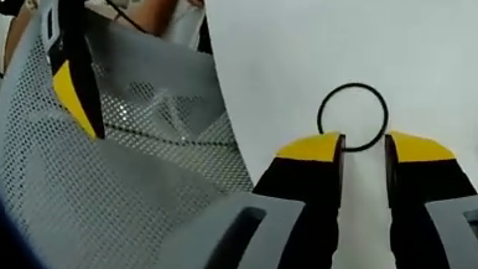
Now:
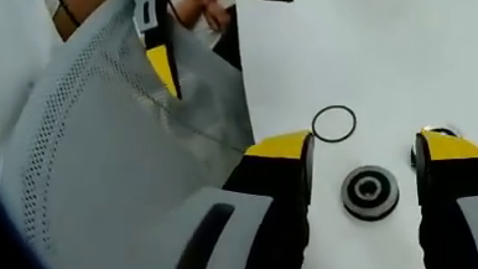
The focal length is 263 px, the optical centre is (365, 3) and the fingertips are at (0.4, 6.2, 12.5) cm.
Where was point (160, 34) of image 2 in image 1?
[66, 48]
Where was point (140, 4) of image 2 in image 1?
[45, 16]
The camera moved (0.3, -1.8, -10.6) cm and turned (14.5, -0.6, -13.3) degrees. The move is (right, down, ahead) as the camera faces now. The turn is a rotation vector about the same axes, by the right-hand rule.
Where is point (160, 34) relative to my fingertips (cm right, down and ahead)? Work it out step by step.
Same point in image 1: (66, 48)
Lens distortion: too large to triangulate
Estimated depth ≈ 17.9 cm
Right of the camera ≈ -18.1 cm
Down from the camera ≈ 2.7 cm
From the fingertips = (right, down, depth) − fingertips = (-18.1, 2.7, 17.9) − (0.4, 6.2, 12.5) = (-18.5, -3.5, 5.4) cm
Between the fingers? no
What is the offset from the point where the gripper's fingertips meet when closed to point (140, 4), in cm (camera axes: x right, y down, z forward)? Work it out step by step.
Same point in image 1: (45, 16)
Lens distortion: too large to triangulate
Estimated depth ≈ 18.2 cm
Right of the camera ≈ -21.4 cm
Down from the camera ≈ 0.1 cm
From the fingertips = (right, down, depth) − fingertips = (-21.4, 0.1, 18.2) − (0.4, 6.2, 12.5) = (-21.8, -6.1, 5.7) cm
Between the fingers? no
